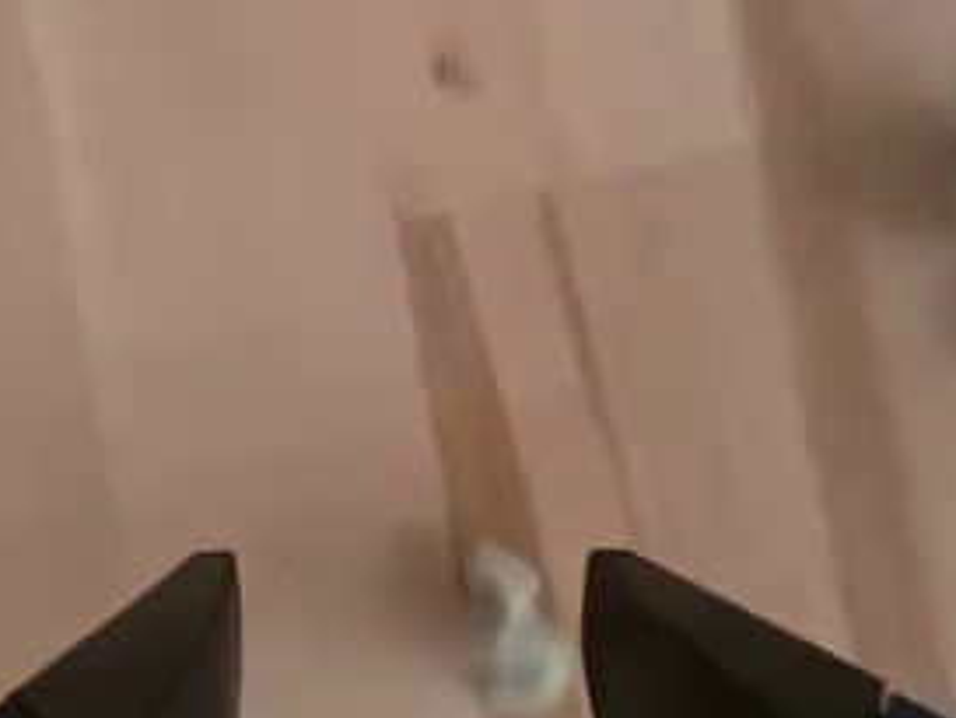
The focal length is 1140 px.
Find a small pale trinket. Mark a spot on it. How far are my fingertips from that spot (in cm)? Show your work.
Where the fingertips would meet: pixel (433, 595), depth ≈ 10.9 cm
Small pale trinket: pixel (509, 625), depth ≈ 14.0 cm
Ahead = object depth − fingertip depth = 14.0 − 10.9 = 3.1 cm
Right of the fingertips ≈ 1.2 cm
Down from the fingertips ≈ 0.9 cm
Straight-line distance = √(ahead² + right² + down²) = √(3.1² + 1.2² + 0.9²) = 3.4 cm
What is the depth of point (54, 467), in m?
0.153
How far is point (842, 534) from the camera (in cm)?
13.0
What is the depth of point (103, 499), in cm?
15.2
